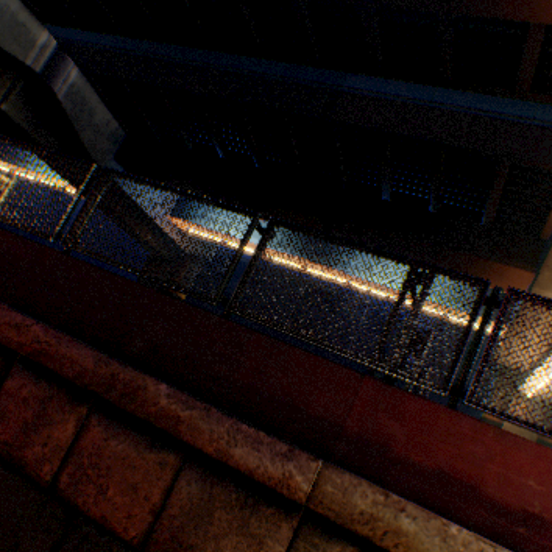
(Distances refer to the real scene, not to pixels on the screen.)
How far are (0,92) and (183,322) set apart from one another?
17859 mm

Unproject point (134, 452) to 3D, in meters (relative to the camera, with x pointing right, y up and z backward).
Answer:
(-1.38, -1.74, -4.69)

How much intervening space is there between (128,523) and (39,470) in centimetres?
118

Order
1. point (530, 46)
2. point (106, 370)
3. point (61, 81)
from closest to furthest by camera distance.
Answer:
1. point (106, 370)
2. point (530, 46)
3. point (61, 81)

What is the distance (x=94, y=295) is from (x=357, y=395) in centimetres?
326

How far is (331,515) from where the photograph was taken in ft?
12.7

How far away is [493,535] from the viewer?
12.6 ft

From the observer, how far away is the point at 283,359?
4892 mm

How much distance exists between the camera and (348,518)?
384cm

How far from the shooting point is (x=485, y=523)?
3899 millimetres

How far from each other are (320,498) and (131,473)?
1877 mm

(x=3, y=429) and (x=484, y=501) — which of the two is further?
(x=3, y=429)

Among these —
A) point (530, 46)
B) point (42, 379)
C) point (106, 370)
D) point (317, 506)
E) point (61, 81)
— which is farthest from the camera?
point (61, 81)

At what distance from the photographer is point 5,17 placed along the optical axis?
16.9m

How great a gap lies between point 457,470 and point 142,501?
2.85 meters

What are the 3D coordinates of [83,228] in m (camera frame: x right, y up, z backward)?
(-2.55, 0.59, -6.60)

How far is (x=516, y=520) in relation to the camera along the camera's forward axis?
3857 mm

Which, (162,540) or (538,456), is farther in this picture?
(162,540)

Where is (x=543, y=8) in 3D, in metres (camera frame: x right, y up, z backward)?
(4.15, 4.10, -8.26)

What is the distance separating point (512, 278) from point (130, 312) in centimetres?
1461

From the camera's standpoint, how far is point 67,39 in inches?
831

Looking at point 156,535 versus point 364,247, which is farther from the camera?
point 364,247

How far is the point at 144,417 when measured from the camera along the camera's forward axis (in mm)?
4647
